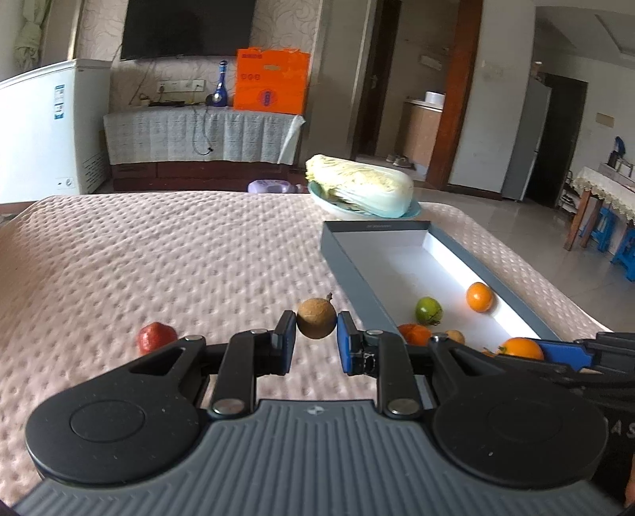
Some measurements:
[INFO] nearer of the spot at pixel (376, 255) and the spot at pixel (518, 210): spot at pixel (376, 255)
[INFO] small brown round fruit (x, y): (316, 318)
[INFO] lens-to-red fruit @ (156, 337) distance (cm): 19.2
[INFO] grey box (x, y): (349, 274)
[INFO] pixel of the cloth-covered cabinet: (199, 135)
